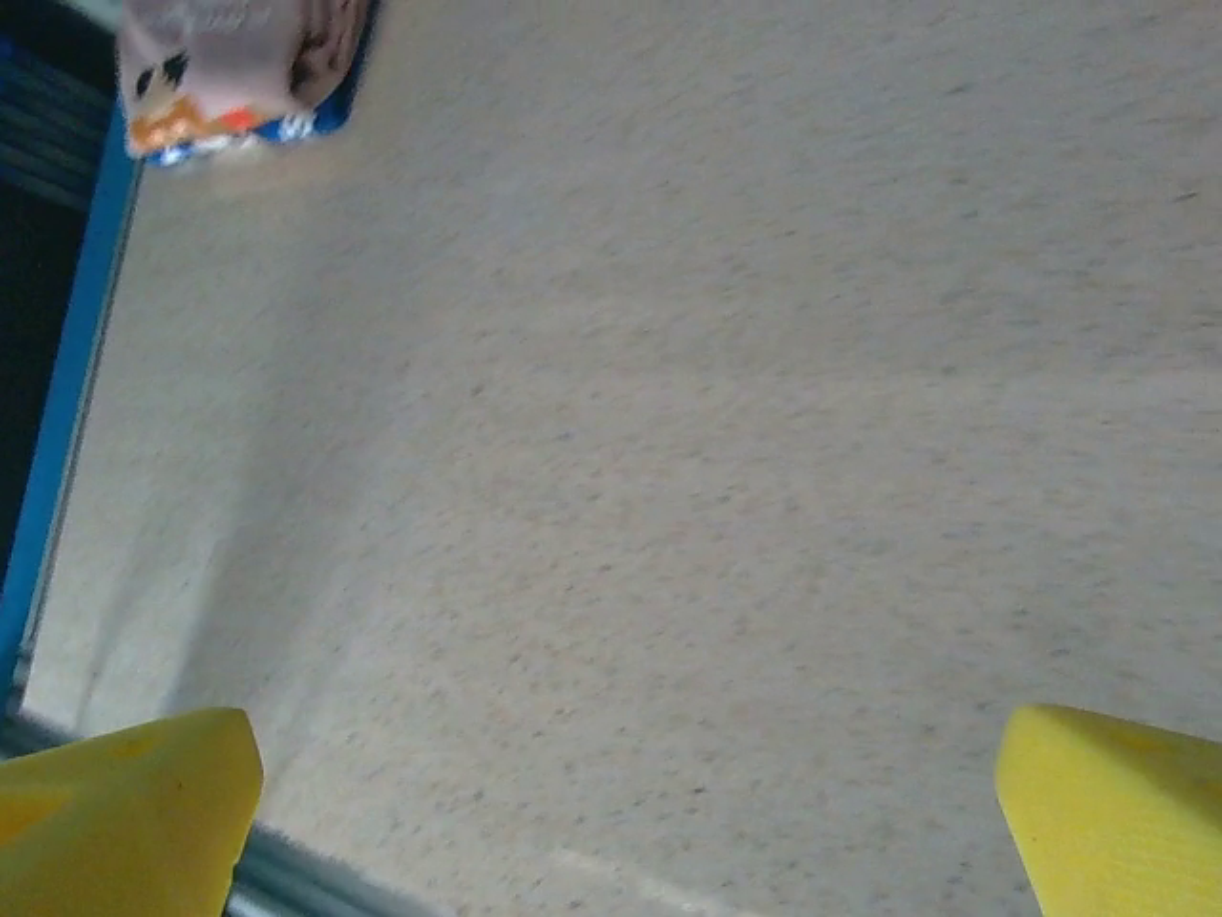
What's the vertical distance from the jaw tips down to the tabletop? 0.237 meters
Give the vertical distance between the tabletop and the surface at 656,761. 0.000 meters
